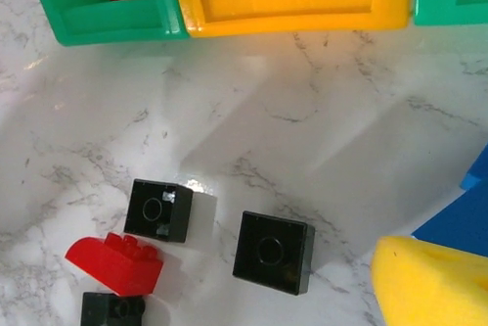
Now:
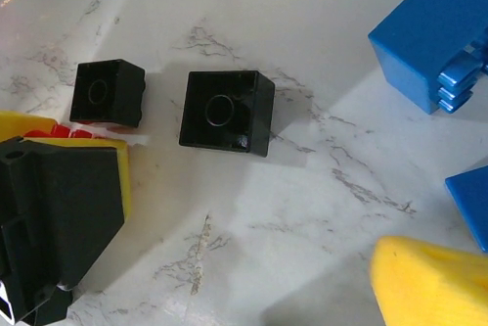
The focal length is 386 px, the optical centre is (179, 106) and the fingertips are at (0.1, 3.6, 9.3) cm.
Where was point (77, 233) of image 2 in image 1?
out of view
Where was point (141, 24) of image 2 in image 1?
[188, 144]
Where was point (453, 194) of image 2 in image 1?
out of view
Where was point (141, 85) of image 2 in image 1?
[189, 204]
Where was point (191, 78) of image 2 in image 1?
[244, 217]
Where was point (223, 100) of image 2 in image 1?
[274, 243]
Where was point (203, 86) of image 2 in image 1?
[255, 227]
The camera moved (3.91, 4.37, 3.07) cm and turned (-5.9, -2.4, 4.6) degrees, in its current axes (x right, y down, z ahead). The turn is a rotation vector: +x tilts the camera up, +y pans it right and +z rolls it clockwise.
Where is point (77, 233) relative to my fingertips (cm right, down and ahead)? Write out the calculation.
Match in image 1: out of view, so can't triangulate
Depth ≈ 14.8 cm
Right of the camera = (x − centre x) × depth ÷ focal length = (77 − 179) × 14.8 ÷ 386 = -3.9 cm
Down from the camera = (y − centre y) × depth ÷ focal length = (233 − 106) × 14.8 ÷ 386 = 4.9 cm
Offset = (right, down, depth) − fingertips = (-3.9, 4.9, 14.8) − (0.1, 3.6, 9.3) = (-4.0, 1.3, 5.5) cm
If I closed now, would that point be between the fingertips? no
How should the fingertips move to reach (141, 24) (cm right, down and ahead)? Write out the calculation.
Match in image 1: (188, 144)
Lens distortion: small
With the camera's turn undone = (188, 144) rotated by (5.9, 2.4, -4.6) degrees = (206, 103)
Parallax in y = 103 − 24 = 79 px
Pixels from centre = 103 − 106 = -3 px
Depth = (focal length × move down − pixels from centre × move ahead) ÷ parallax = (386 × 4.37 − (-3) × 3.07) ÷ 79 = (1686.82 − (-9.21)) ÷ 79 = 1696.03 ÷ 79 = 21.5 cm
Right of the camera = (x − centre x) × depth ÷ focal length = (141 − 179) × 21.5 ÷ 386 = -2.1 cm
Down from the camera = (y − centre y) × depth ÷ focal length = (24 − 106) × 21.5 ÷ 386 = -4.6 cm
Offset = (right, down, depth) − fingertips = (-2.1, -4.6, 21.5) − (0.1, 3.6, 9.3) = (-2.2, -8.2, 12.2) cm
If I closed now, would that point be between the fingertips? no
